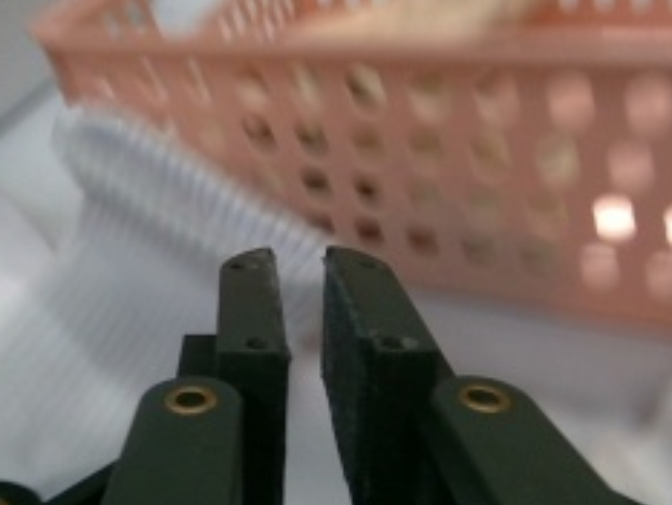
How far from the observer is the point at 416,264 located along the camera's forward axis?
0.624ft

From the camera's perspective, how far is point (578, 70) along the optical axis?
13.8 cm

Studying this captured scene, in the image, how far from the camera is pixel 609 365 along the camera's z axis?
0.18m

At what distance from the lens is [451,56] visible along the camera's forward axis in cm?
14.2

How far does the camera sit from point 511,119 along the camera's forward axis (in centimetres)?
15.0

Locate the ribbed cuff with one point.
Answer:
[142,197]

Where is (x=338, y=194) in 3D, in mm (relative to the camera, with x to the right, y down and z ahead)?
(0, -16, 179)

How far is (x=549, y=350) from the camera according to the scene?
0.18m

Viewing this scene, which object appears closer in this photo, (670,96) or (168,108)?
(670,96)

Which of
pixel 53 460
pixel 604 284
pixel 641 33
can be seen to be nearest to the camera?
pixel 53 460

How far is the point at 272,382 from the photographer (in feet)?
0.25

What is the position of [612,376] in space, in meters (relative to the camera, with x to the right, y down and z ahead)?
(0.071, 0.033, 0.174)

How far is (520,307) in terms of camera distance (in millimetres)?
194

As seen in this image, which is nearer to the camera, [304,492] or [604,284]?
[304,492]

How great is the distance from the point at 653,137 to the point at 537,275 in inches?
1.93

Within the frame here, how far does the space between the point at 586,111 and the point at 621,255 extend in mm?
43

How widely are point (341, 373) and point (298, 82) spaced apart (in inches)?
3.61

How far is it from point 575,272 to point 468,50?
0.07 metres
